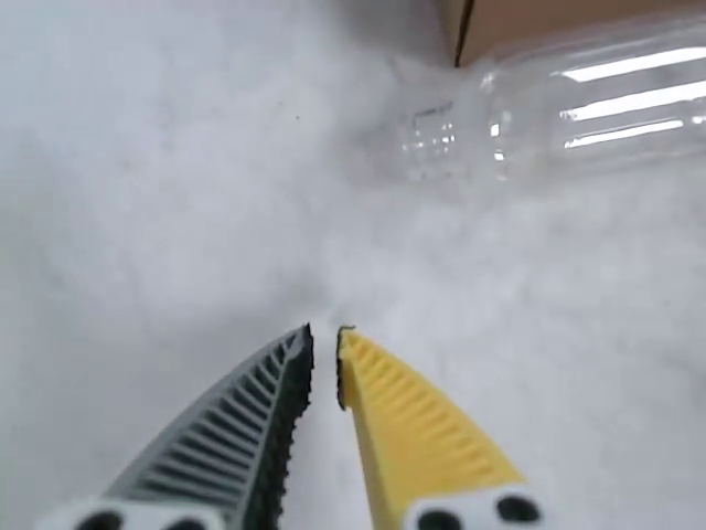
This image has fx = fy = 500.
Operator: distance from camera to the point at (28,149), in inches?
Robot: Roughly 6.5 inches.
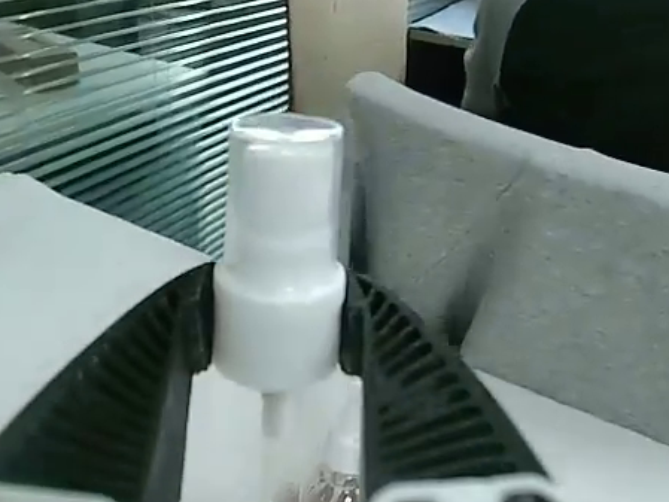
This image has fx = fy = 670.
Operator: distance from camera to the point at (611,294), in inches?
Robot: Roughly 18.4 inches.
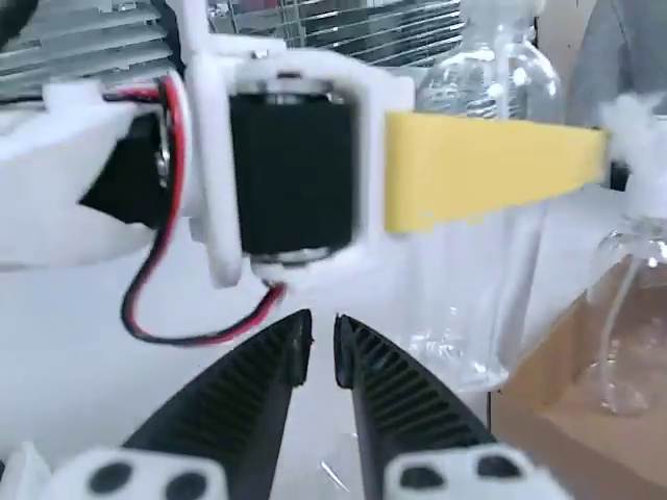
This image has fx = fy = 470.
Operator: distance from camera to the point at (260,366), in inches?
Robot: Roughly 4.2 inches.
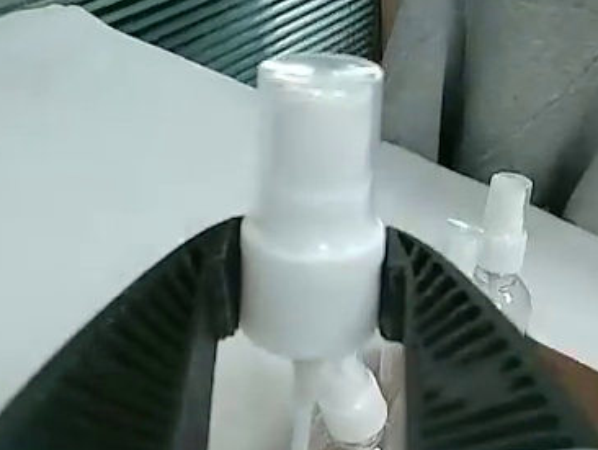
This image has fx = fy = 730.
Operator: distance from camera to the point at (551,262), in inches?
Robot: Roughly 20.8 inches.
